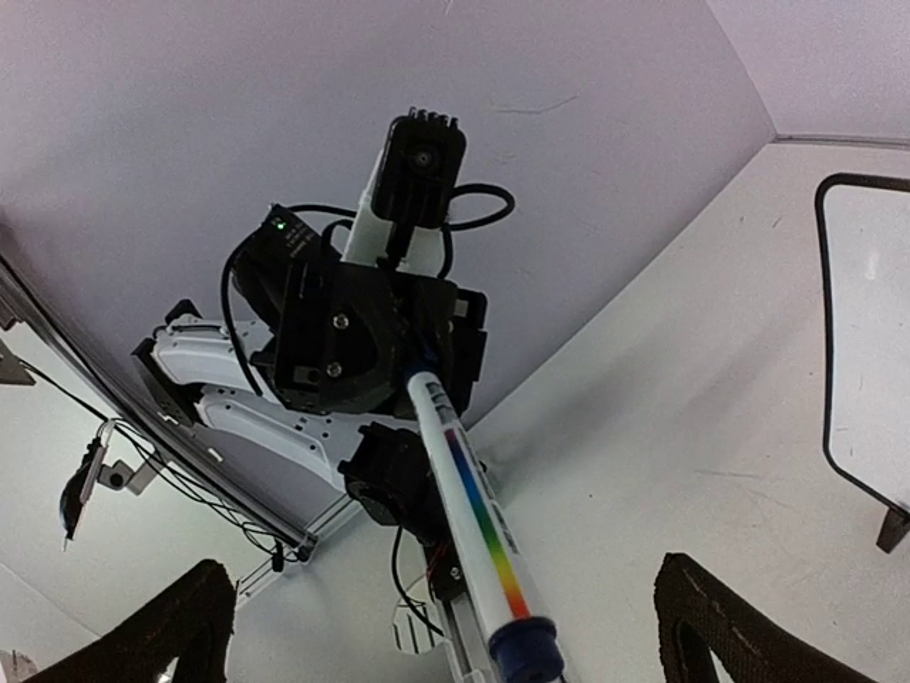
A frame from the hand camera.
Looking down the gripper's axis, the fingertips are behind the whiteboard at pixel (860, 209) by 12.8 centimeters.
The gripper is lined up with the whiteboard at pixel (860, 209) once it moves 20.8 centimeters to the right and 6.8 centimeters up.
The lateral move that lines the hand up with the blue cap at pixel (522, 646) is 0.8 centimeters to the right.
